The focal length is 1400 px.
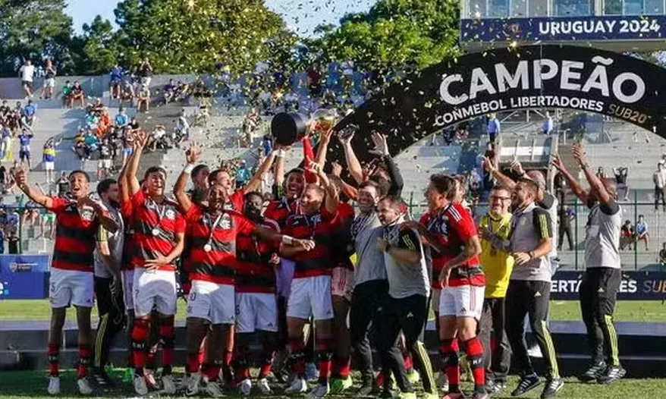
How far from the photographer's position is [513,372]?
47.1ft

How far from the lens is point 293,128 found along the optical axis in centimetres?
1359

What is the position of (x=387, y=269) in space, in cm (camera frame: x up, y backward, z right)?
(-60, -1209, 47)

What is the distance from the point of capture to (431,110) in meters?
14.6

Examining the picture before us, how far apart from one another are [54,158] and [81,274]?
3361 centimetres

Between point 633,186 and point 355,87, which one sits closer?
point 355,87

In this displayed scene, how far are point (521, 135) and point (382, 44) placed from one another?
5.49m

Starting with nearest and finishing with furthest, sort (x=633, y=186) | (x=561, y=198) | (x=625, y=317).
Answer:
(x=625, y=317), (x=561, y=198), (x=633, y=186)

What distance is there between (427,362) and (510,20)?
3426cm

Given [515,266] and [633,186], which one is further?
[633,186]

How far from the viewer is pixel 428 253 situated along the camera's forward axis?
1223 centimetres

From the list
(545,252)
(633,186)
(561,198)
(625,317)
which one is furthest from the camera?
(633,186)

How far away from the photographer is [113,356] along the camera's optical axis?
15023 mm

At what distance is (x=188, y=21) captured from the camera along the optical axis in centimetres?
1977

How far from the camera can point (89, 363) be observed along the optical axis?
43.5 feet

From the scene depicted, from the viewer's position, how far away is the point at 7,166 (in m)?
46.5

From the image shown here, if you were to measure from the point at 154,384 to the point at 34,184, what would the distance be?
31508 millimetres

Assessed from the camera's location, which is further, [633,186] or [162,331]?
[633,186]

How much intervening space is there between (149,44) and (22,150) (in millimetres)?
14999

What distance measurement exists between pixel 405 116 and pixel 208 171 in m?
2.41

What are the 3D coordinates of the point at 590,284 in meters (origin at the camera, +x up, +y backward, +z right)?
(-0.84, -13.76, 2.52)

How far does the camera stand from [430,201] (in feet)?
39.5

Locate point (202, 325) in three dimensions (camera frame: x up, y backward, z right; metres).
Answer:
(-1.15, -12.76, -1.18)
